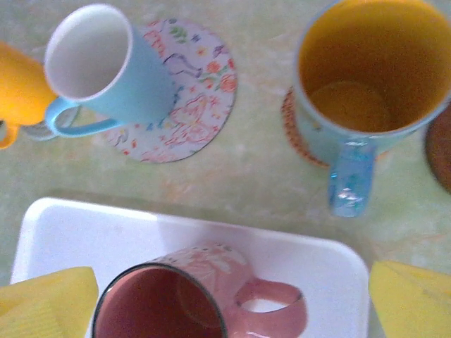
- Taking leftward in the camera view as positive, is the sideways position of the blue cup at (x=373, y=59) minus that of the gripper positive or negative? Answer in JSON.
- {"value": "negative"}
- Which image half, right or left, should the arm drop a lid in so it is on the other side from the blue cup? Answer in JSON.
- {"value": "left"}
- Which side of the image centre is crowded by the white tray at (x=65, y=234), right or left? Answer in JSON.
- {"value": "left"}
